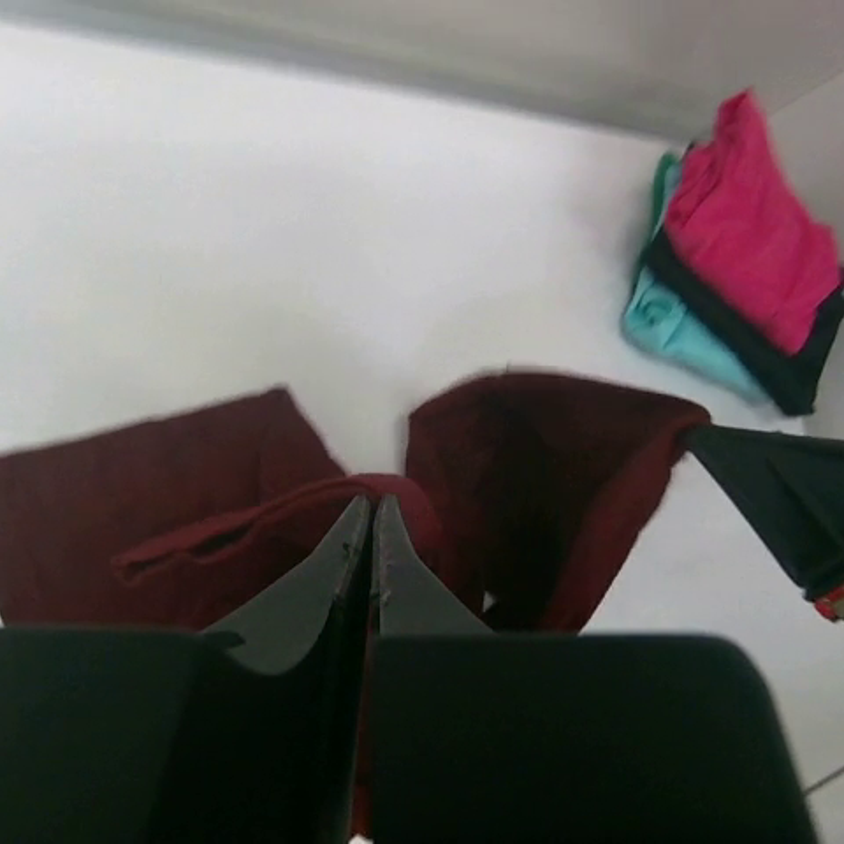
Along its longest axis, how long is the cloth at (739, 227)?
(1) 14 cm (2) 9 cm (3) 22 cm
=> (3) 22 cm
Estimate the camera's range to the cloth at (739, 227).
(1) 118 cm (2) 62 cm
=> (2) 62 cm
